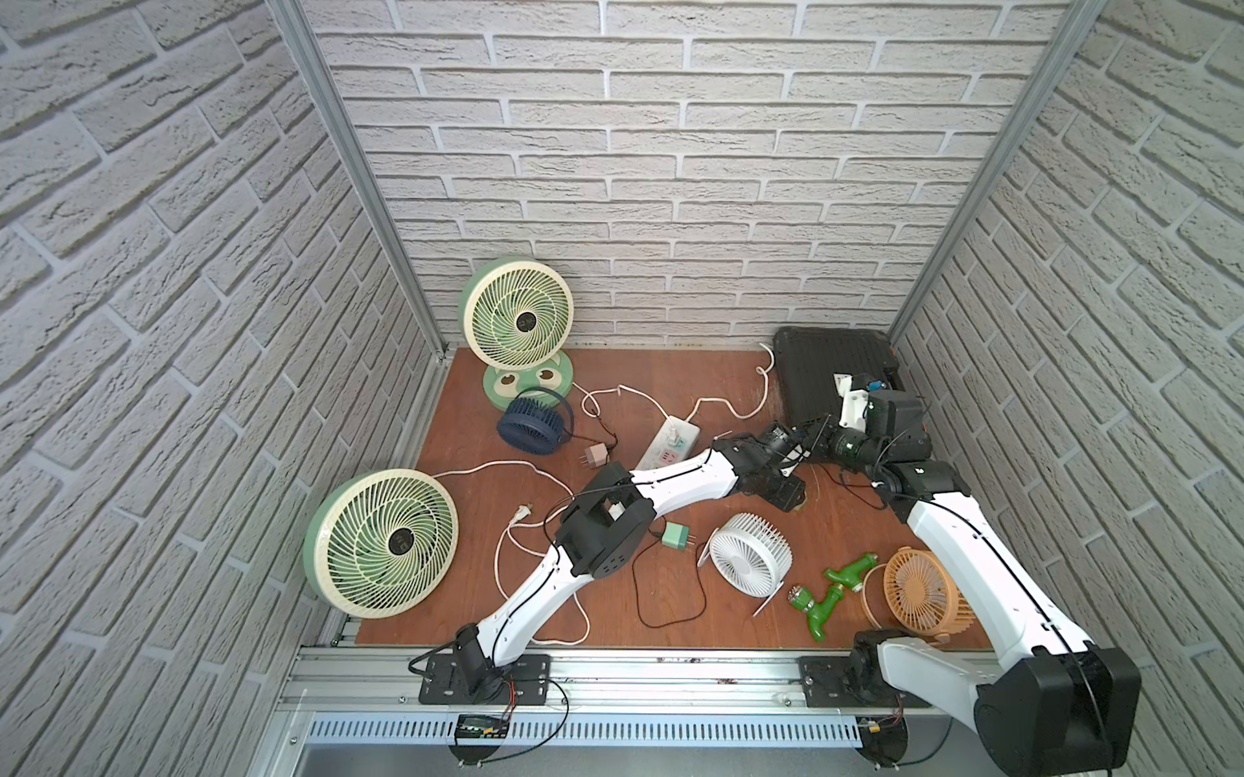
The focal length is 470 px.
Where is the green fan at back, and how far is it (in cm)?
(517, 311), 93.0 cm
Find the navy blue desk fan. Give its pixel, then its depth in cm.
(530, 425), 92.9 cm
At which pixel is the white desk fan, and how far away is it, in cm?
(749, 555), 76.7 cm
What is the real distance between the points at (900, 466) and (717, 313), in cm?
68.5
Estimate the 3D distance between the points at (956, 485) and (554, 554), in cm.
50.1
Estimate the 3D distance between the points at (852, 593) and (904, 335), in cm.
67.9
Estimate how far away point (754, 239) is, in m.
1.028
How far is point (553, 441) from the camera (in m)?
0.956
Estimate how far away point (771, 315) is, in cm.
119.1
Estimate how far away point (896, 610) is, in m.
0.796
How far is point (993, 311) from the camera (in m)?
0.896
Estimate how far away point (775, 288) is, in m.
1.127
